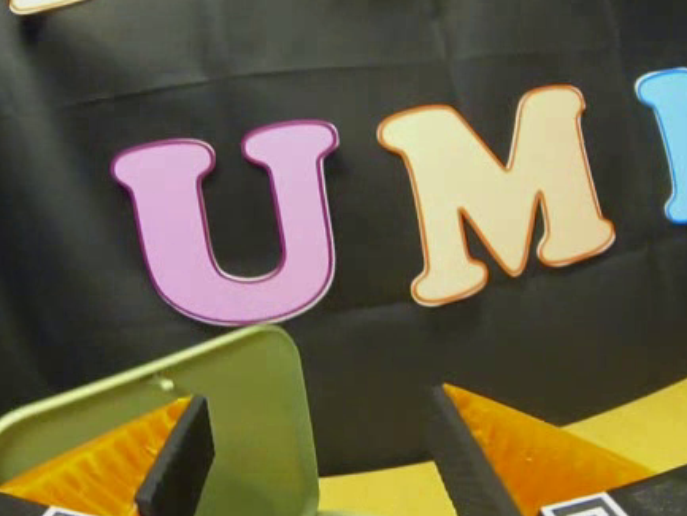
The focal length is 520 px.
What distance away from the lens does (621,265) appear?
0.730 m

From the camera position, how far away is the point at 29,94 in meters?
0.588

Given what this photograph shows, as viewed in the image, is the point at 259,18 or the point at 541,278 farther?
the point at 541,278

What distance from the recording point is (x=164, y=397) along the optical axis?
8.07 inches

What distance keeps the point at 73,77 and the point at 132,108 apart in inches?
4.36

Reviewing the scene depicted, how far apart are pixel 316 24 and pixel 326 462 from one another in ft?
2.398

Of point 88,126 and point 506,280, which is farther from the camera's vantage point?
point 506,280

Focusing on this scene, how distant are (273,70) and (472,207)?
342 millimetres

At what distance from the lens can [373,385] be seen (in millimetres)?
709

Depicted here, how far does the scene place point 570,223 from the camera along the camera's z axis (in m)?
0.704

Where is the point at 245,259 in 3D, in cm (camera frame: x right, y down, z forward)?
(-12.7, 0.4, 65.0)

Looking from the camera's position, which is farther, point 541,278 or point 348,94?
point 541,278

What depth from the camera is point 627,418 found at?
766 mm

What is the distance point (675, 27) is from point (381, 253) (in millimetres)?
707

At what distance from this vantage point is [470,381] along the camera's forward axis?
73.0 cm

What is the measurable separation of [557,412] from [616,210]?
384 mm

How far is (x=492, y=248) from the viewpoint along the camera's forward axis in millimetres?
691

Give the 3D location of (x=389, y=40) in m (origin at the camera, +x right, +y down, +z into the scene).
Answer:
(0.068, -0.336, 0.637)

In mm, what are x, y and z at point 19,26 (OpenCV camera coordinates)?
(-489, -372, 572)

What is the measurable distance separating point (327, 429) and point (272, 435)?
47.2cm

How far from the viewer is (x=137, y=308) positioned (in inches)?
25.36
